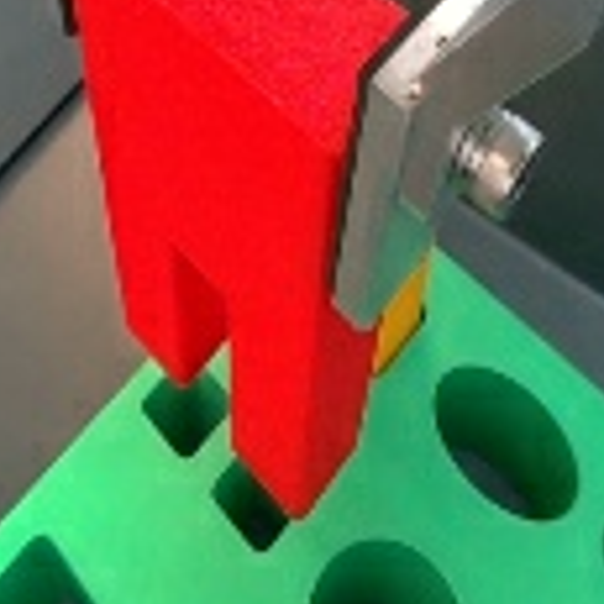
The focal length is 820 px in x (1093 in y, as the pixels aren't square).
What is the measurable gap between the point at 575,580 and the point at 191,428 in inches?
5.89

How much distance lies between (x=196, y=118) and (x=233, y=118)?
1.0cm

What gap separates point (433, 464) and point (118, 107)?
0.609 ft

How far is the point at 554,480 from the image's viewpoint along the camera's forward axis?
330mm

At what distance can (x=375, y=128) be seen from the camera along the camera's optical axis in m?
0.12

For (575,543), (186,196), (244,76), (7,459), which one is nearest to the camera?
(244,76)

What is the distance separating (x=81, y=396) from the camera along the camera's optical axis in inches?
14.56

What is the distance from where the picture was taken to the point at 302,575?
287mm

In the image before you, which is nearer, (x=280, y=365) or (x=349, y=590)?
(x=280, y=365)

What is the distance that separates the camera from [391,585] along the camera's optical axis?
12.47 inches

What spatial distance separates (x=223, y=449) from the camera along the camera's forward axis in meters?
0.31

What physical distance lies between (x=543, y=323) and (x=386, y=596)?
0.433ft

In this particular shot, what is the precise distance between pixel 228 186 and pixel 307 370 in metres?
0.03

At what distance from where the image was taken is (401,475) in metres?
0.31

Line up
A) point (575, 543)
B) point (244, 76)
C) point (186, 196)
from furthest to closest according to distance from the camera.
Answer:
point (575, 543) → point (186, 196) → point (244, 76)

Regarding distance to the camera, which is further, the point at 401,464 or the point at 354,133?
the point at 401,464

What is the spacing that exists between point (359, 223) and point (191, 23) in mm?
36

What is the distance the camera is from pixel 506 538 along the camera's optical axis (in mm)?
297

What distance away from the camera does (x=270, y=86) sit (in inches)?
4.93

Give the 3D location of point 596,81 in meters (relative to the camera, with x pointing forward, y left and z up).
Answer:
(0.364, -0.123, 0.070)

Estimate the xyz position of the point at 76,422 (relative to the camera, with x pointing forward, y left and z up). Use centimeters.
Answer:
(36.4, 10.3, -4.1)

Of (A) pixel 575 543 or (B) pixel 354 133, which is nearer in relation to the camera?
(B) pixel 354 133

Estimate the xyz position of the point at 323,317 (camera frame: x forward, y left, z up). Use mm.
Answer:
(152, -3, -2)
